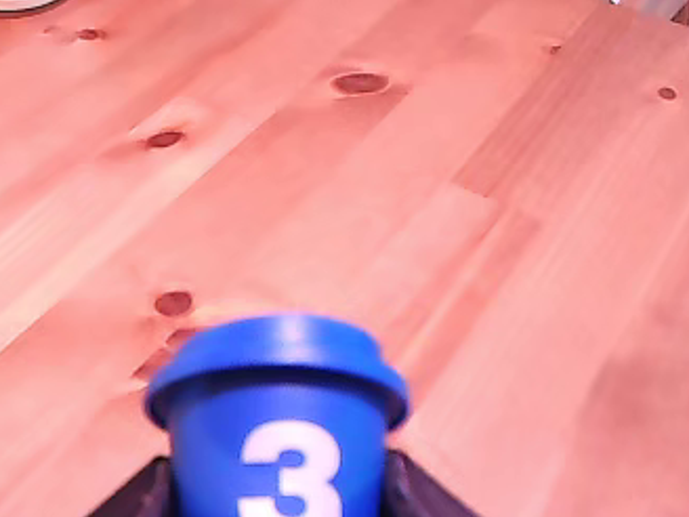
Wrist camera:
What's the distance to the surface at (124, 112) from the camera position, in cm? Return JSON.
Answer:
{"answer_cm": 46.0}
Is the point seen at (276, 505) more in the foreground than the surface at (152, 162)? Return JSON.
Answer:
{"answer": true}
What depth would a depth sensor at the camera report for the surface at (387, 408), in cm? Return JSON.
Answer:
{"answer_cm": 12.3}
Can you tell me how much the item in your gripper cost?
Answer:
No, I can't tell its price from the photo.
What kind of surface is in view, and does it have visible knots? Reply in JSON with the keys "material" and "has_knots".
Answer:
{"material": "wood", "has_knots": true}
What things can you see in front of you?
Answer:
I can see a blue, rimmed, cup-like object with a white number on it between two dark gripper fingers, a wooden surface, and bits of other objects at the top corners.
